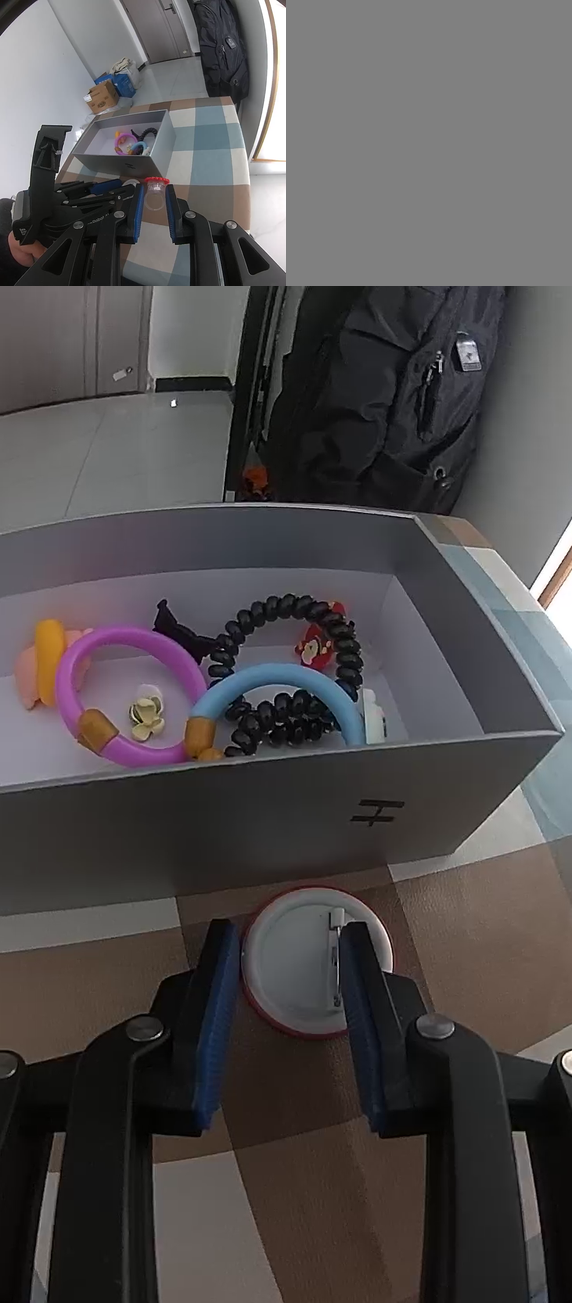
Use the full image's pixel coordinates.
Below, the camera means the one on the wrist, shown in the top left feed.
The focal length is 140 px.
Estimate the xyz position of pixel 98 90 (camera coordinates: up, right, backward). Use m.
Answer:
(0.473, -0.404, -1.102)

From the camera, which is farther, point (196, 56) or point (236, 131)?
point (196, 56)

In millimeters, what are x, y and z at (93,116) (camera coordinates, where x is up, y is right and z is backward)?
(254, -482, -1230)

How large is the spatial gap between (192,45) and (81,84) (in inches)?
74.54

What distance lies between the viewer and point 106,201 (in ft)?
0.461

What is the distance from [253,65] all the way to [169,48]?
2267mm

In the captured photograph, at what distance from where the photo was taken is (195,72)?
4.687ft

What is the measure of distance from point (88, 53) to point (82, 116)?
767 millimetres

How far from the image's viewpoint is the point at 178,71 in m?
1.600

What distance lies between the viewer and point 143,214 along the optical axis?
0.571 feet

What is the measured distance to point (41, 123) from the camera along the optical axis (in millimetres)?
860

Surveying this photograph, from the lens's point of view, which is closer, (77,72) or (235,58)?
(235,58)

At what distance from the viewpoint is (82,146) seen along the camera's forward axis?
27.5 cm

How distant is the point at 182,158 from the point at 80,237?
0.625 ft

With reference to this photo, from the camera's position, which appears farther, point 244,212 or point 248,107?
point 248,107

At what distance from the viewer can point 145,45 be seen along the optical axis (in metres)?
2.055

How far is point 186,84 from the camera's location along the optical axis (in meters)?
1.282
